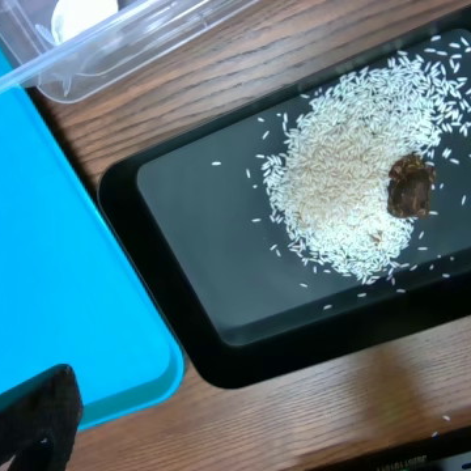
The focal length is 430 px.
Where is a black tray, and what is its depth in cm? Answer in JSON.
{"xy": [253, 325], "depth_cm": 34.8}
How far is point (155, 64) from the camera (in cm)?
28.0
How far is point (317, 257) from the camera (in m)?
0.322
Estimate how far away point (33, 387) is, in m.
0.079
